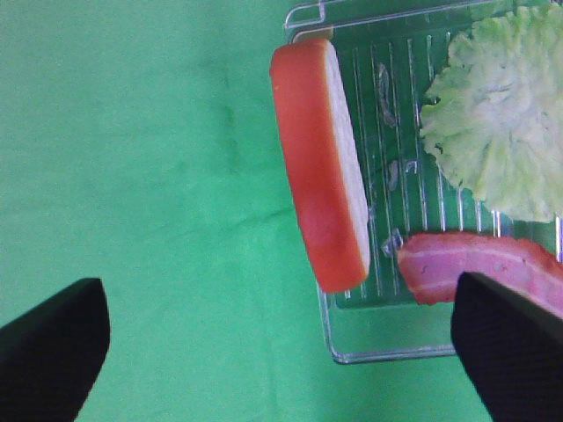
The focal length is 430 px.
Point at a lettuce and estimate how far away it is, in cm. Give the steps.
Location: (491, 129)
Opposite edges: (491, 18), (491, 208)
Size in pixels = 208 − 18 = 190 px
Real size ≈ 11.3 cm
Distance from the camera = focal length × real size / size in pixels = 430 × 11.3 / 190 = 25.6 cm
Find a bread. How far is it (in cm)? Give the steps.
Location: (311, 109)
Opposite edges: (297, 42), (347, 288)
Size in pixels = √((347 − 297)² + (288 − 42)²) = 251 px
Real size ≈ 9.2 cm
Distance from the camera = focal length × real size / size in pixels = 430 × 9.2 / 251 = 15.8 cm
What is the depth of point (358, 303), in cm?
30.2
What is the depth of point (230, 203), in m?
0.294
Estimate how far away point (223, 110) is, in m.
0.282
